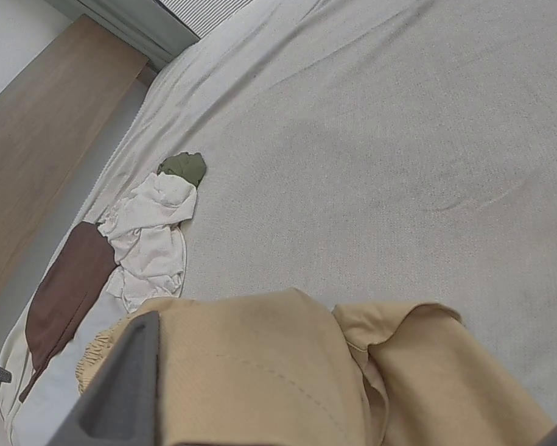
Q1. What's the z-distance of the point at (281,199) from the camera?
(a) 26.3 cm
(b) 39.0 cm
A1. (b)

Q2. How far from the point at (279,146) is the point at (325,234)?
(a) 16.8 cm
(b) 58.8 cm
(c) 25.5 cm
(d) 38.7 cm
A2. (a)

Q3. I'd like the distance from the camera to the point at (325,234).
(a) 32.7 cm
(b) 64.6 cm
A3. (a)

